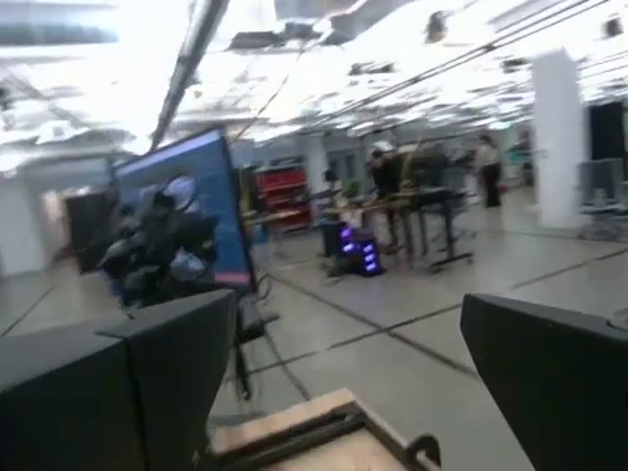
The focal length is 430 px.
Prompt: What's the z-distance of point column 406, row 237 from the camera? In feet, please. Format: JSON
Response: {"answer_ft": 17.8}

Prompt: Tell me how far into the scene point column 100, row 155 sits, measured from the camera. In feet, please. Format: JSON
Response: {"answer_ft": 15.9}

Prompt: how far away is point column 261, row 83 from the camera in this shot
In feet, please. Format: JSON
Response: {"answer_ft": 16.7}

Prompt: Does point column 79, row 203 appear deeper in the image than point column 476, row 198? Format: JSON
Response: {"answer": false}

